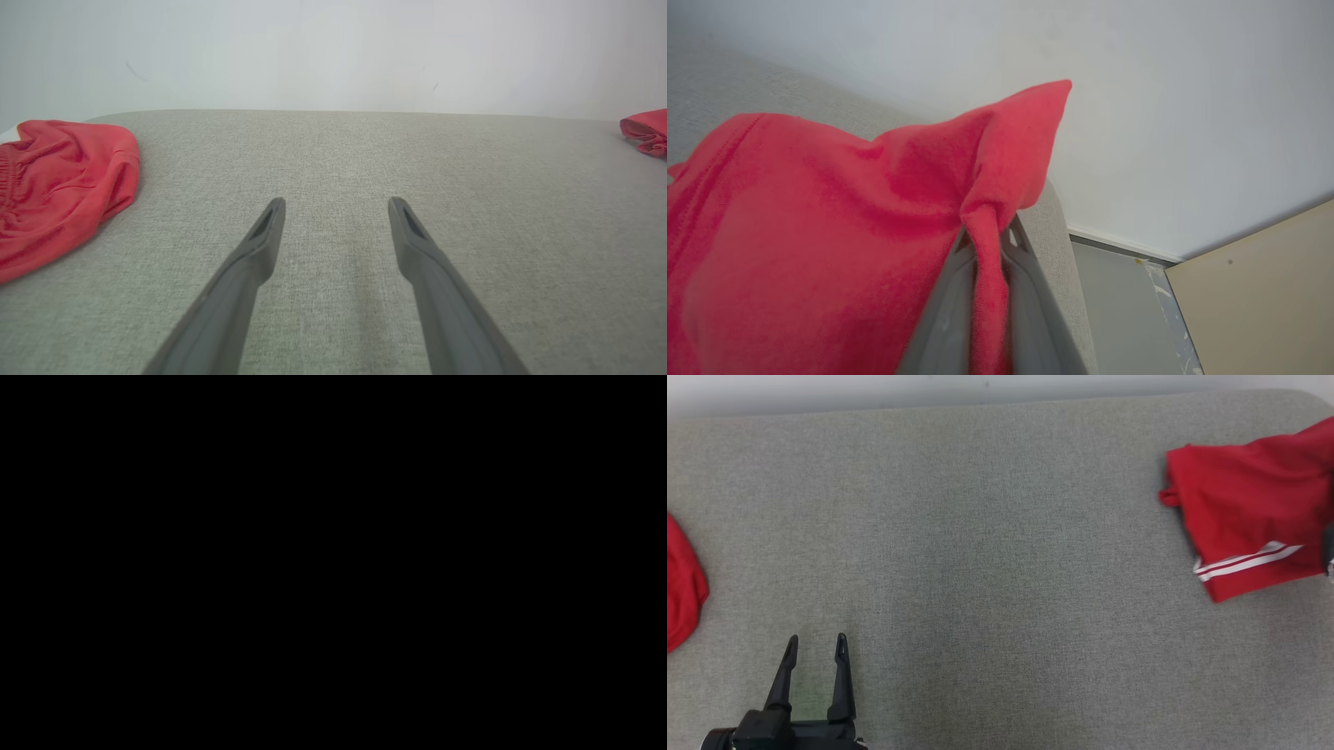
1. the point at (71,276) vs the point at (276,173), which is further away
point at (276,173)
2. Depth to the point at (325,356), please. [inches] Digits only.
4.7
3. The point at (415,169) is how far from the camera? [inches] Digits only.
9.0
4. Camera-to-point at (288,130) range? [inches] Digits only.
11.3
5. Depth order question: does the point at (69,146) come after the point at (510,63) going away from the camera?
No.
